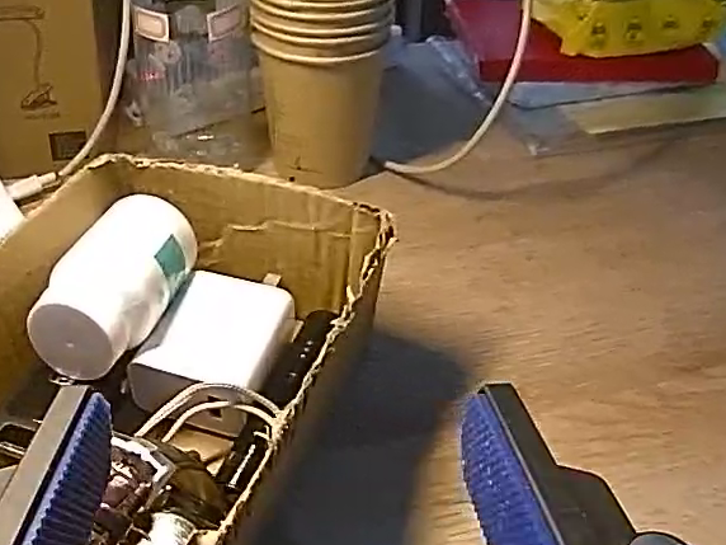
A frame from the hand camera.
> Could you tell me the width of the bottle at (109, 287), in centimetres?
Approx. 4.2cm
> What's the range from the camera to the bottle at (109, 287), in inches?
Approx. 10.5in
